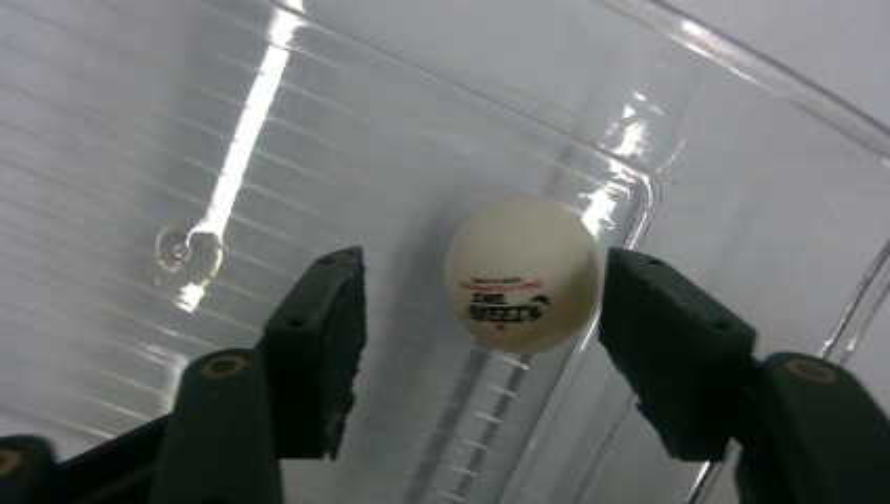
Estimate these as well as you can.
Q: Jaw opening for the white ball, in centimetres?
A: 3.5
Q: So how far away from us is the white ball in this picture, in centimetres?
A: 9.6
